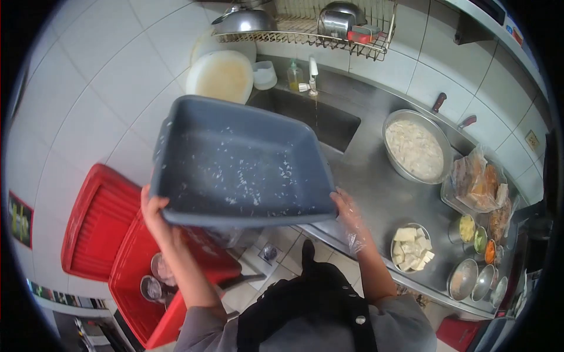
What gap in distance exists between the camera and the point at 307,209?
597mm

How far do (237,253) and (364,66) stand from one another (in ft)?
5.046

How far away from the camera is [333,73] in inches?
32.01

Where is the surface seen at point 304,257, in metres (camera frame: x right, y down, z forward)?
(0.168, 0.630, 1.236)

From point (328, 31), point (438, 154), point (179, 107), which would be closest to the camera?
point (328, 31)

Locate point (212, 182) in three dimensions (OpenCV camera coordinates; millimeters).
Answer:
(-206, 26, 502)

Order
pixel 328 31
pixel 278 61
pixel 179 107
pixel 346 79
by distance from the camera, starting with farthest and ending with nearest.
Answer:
1. pixel 278 61
2. pixel 346 79
3. pixel 179 107
4. pixel 328 31

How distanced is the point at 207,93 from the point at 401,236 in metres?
0.947

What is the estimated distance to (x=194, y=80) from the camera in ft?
2.162

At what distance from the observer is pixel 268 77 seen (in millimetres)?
908

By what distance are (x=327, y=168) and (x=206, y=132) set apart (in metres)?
0.419

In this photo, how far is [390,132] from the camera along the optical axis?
0.642 meters

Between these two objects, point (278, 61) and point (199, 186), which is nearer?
point (199, 186)

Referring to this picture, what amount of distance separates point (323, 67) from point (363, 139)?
17.34 inches

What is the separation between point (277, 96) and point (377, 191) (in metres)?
0.871

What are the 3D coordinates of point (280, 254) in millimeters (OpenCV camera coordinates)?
(-12, 656, 1370)

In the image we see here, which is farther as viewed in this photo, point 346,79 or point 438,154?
point 346,79

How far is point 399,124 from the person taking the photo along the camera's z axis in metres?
0.654

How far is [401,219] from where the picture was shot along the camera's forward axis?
595 millimetres

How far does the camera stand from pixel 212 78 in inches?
26.83

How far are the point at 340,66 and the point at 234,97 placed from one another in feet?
1.814

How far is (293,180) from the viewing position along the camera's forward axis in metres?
0.667
